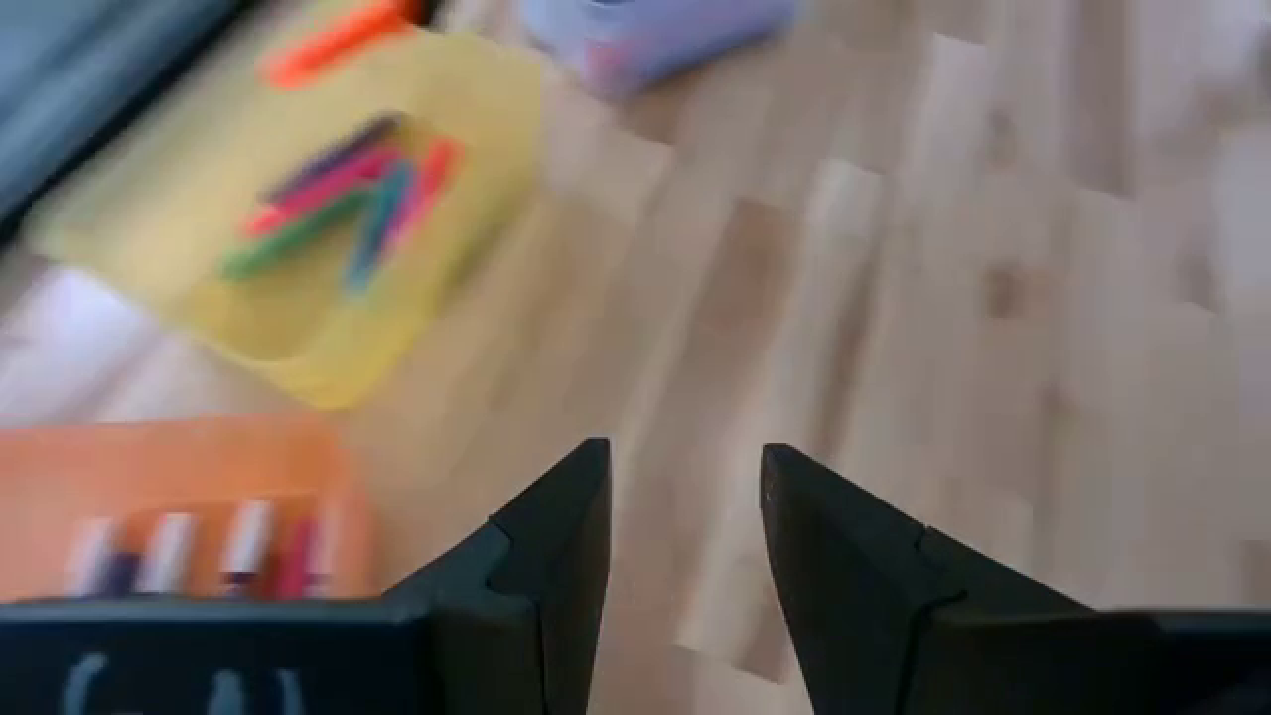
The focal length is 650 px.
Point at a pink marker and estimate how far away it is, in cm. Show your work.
Location: (364, 167)
Opposite edges: (245, 228), (396, 151)
Size in the image = √((396 − 245)² + (228 − 151)²) = 169 px
Real size ≈ 8.4 cm
Distance from the camera = focal length × real size ÷ size in the image = 650 × 8.4 ÷ 169 = 32.3 cm
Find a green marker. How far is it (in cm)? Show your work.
Location: (267, 251)
Opposite edges: (223, 275), (368, 196)
Size in the image = √((368 − 223)² + (275 − 196)²) = 165 px
Real size ≈ 7.8 cm
Distance from the camera = focal length × real size ÷ size in the image = 650 × 7.8 ÷ 165 = 30.7 cm
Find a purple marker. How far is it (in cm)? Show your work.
Location: (378, 130)
Opposite edges: (266, 200), (400, 115)
Size in the image = √((400 − 266)² + (200 − 115)²) = 159 px
Real size ≈ 8.6 cm
Distance from the camera = focal length × real size ÷ size in the image = 650 × 8.6 ÷ 159 = 35.2 cm
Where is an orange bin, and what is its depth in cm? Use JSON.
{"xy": [130, 473], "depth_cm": 23.2}
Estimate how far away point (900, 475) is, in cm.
29.0
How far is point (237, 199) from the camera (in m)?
0.318
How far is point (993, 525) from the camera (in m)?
0.282
